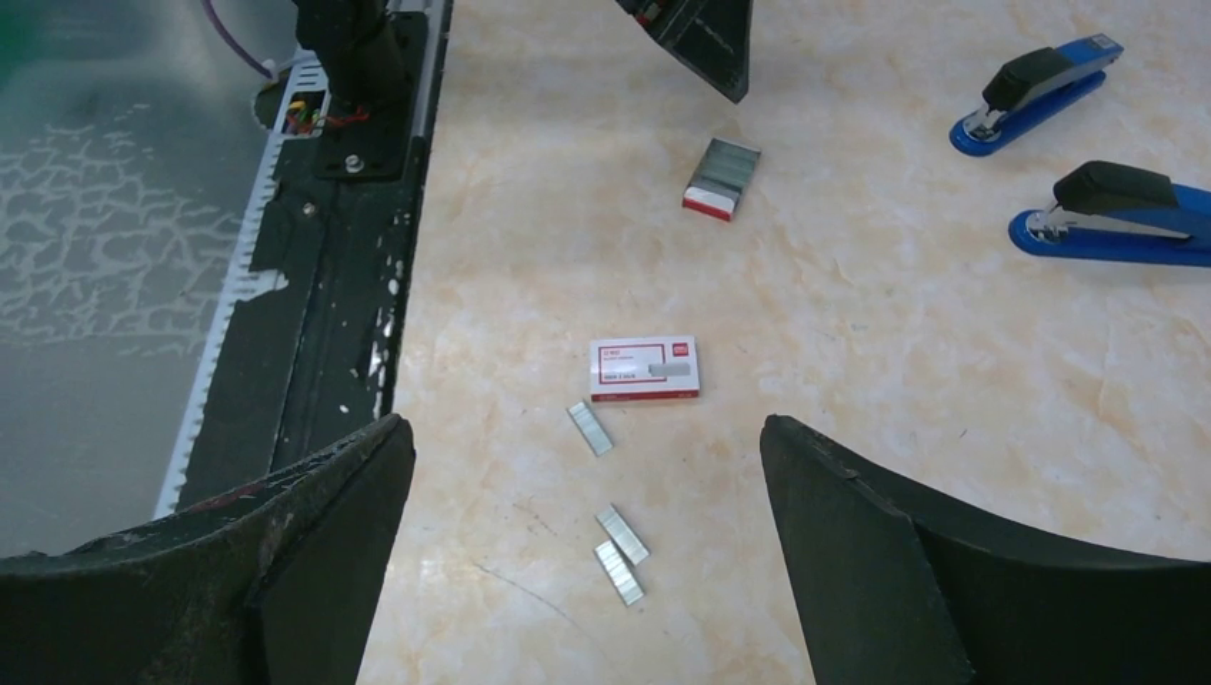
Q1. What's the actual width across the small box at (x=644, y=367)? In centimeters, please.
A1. About 4.0 cm.

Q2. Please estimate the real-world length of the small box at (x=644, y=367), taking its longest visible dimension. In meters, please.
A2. About 0.067 m.

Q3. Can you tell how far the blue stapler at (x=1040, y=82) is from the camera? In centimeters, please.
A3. About 43.1 cm.

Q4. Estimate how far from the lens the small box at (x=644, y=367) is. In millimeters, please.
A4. About 394 mm.

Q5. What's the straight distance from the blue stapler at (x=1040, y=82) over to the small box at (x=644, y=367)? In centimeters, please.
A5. About 34.8 cm.

